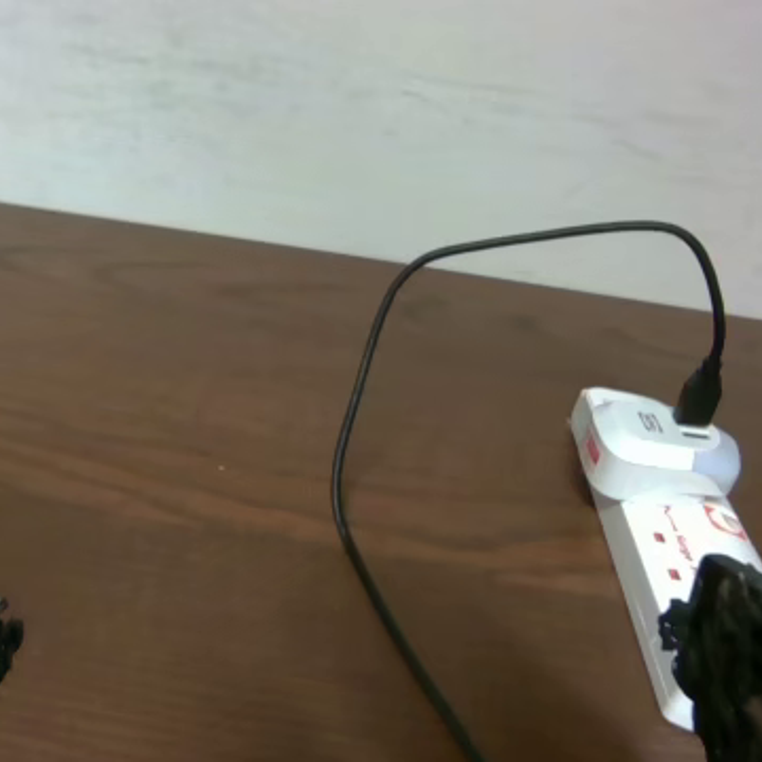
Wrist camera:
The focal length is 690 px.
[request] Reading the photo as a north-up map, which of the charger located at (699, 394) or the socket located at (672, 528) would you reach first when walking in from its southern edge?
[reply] the socket
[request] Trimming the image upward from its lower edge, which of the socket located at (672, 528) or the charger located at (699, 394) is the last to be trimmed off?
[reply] the charger
